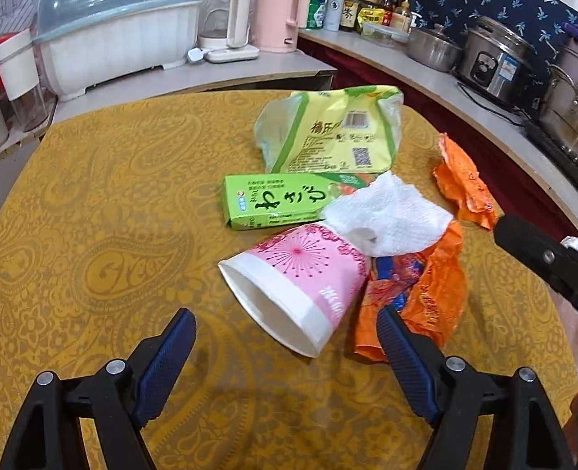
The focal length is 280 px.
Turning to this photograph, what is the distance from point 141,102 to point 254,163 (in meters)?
0.252

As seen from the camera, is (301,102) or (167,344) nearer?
(167,344)

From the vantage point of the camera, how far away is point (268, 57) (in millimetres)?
636

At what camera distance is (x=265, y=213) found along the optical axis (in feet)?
0.700

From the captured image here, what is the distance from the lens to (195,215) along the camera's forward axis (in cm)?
23.5

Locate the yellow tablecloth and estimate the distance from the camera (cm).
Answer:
[103, 211], 22.5 cm

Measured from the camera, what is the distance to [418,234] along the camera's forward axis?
19.4cm

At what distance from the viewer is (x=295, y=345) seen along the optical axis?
16.9 cm

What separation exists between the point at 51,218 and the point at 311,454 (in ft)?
1.028

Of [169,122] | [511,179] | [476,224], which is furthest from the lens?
[511,179]

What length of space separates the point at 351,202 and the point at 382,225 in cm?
4.0

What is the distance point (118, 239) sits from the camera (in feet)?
0.687

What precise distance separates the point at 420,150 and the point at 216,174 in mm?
287

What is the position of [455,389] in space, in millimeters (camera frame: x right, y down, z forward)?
(49, 45, 61)

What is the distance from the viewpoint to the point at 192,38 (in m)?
0.503

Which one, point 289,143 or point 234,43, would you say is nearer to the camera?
point 289,143

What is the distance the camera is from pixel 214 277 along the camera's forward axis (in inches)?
7.92

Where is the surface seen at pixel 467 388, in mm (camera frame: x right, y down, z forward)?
(53, 46, 60)
